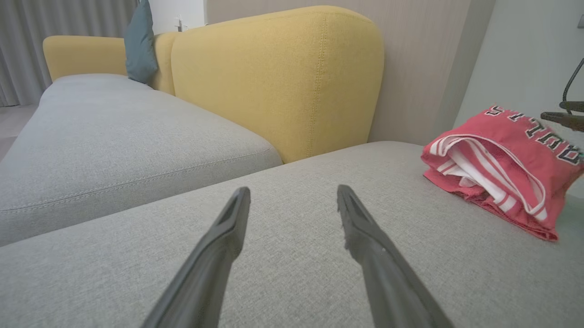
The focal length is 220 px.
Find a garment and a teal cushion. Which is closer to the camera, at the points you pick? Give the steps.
Garment: pixel (502, 168), depth ≈ 26.9 cm
Teal cushion: pixel (141, 43), depth ≈ 132.8 cm
Comparison: 26.9 < 132.8
Closer to the camera: garment
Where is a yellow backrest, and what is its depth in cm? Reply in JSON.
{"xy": [273, 82], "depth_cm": 60.2}
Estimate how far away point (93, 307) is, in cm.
13.7
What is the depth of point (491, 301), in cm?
15.9
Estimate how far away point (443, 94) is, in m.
0.59
